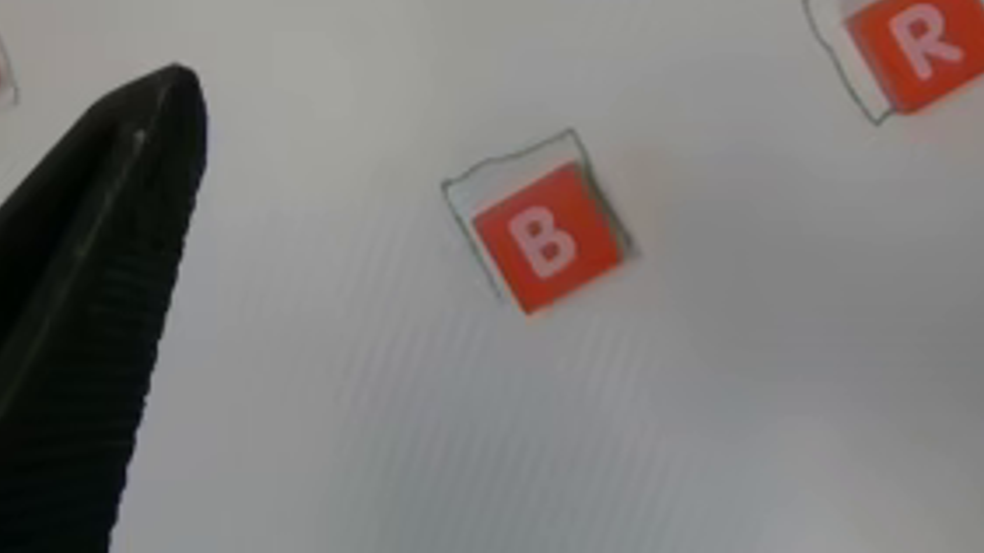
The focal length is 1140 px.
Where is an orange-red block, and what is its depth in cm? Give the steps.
Position in the image: (548, 232)
Edge pixels: (499, 268), (605, 206)
Apparent span = sqrt((605 - 499)^2 + (268 - 206)^2) = 123 px
Actual span ≈ 3.2 cm
Depth = focal length * actual span / apparent span = 1140 * 3.2 / 123 = 29.7 cm
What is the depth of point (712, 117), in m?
0.304
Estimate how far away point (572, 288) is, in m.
0.294
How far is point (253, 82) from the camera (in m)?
0.311
